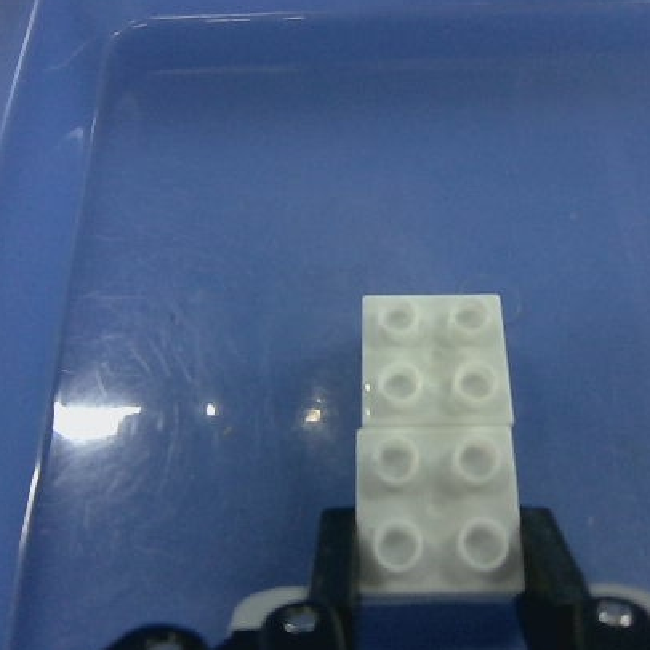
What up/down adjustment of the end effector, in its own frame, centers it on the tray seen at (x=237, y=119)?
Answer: 10.1 cm up
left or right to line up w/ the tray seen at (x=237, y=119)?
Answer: left
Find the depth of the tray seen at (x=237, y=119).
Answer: approximately 22.7 cm
